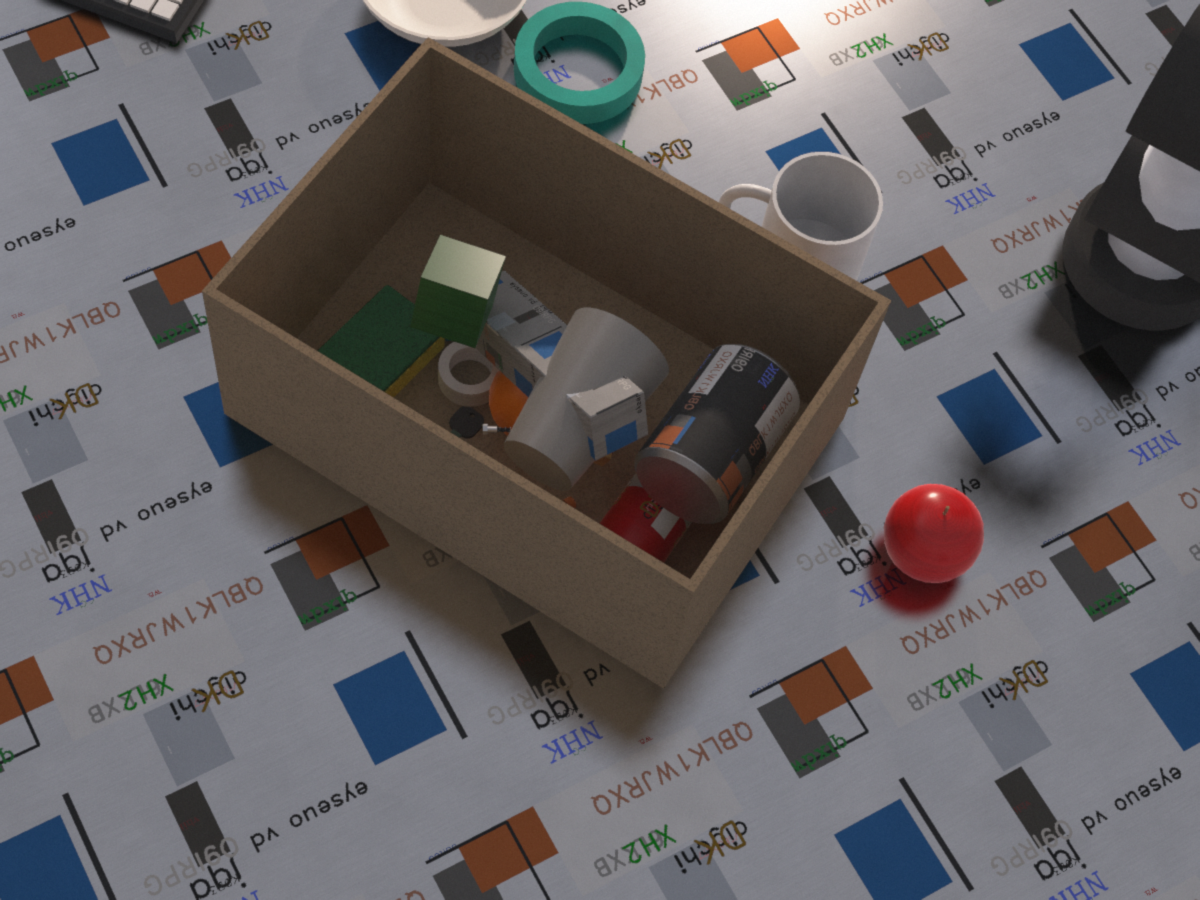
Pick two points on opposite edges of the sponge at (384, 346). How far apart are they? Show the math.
Physical size ≈ 6.3 cm
Edges: (354, 316), (414, 376)
Size in pixels = sqrt((414 - 354)^2 + (376 - 316)^2) = 85 px
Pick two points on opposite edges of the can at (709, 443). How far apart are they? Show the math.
Physical size ≈ 12.6 cm
Edges: (665, 508), (769, 357)
Size in pixels = sqrt((769 - 665)^2 + (508 - 357)^2) = 183 px
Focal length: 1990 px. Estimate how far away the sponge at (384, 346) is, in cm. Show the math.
Distance from the camera = focal length * physical size / size in pixels = 1990 * 6.3 / 85 = 147.5 cm
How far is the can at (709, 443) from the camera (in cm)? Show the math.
Distance from the camera = focal length * physical size / size in pixels = 1990 * 12.6 / 183 = 137.0 cm
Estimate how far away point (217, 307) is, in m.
1.31
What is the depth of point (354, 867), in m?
1.31
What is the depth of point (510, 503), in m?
1.29
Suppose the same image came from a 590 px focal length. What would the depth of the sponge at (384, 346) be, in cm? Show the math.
Distance from the camera = focal length * physical size / size in pixels = 590 * 6.3 / 85 = 43.7 cm
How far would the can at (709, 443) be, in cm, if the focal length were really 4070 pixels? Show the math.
Distance from the camera = focal length * physical size / size in pixels = 4070 * 12.6 / 183 = 280.2 cm
